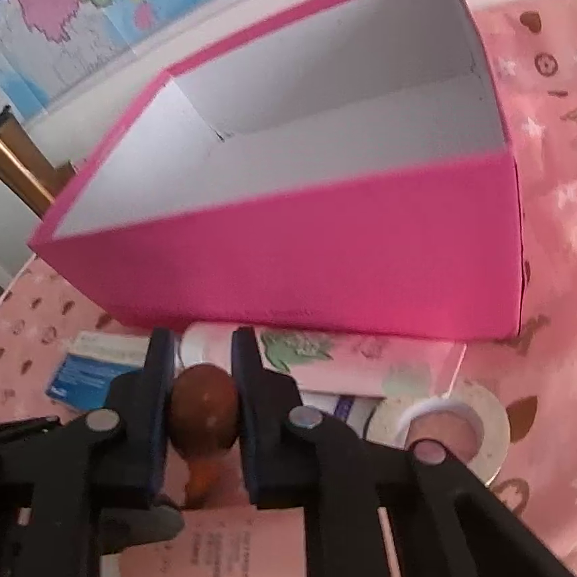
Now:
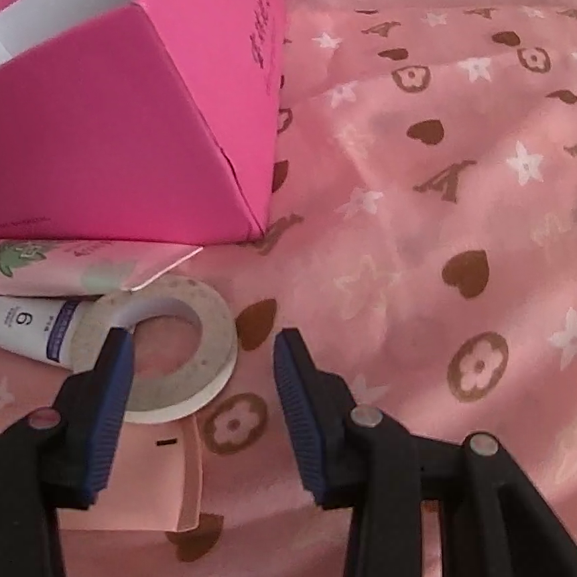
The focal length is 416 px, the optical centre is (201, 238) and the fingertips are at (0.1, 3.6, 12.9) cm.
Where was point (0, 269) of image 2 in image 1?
[270, 361]
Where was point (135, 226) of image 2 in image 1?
[402, 323]
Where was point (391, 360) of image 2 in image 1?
out of view
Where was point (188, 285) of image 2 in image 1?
[465, 385]
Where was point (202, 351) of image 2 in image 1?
[486, 446]
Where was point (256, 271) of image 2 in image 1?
[519, 371]
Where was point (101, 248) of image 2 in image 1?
[386, 348]
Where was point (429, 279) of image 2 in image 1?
out of view
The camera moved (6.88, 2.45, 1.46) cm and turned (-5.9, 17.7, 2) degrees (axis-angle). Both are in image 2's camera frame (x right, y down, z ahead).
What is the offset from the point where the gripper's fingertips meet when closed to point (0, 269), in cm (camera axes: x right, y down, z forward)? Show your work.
Match in image 1: (270, 361)
Lens distortion: too large to triangulate
Depth by eye ≈ 17.9 cm
Right of the camera ≈ -9.5 cm
Down from the camera ≈ 1.4 cm
From the fingertips = (right, down, depth) - fingertips = (-9.5, 1.4, 17.9) - (0.1, 3.6, 12.9) = (-9.6, -2.2, 5.0) cm
If I closed now, would that point be between the fingertips? no
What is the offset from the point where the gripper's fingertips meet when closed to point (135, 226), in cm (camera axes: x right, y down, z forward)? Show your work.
Match in image 1: (402, 323)
Lens distortion: too large to triangulate
Depth by eye ≈ 17.6 cm
Right of the camera = (x - centre x) * depth / focal length = (135 - 201) * 17.6 / 416 = -2.8 cm
Down from the camera = (y - centre y) * depth / focal length = (226 - 238) * 17.6 / 416 = -0.5 cm
From the fingertips = (right, down, depth) - fingertips = (-2.8, -0.5, 17.6) - (0.1, 3.6, 12.9) = (-2.9, -4.1, 4.7) cm
If I closed now, would that point be between the fingertips? no
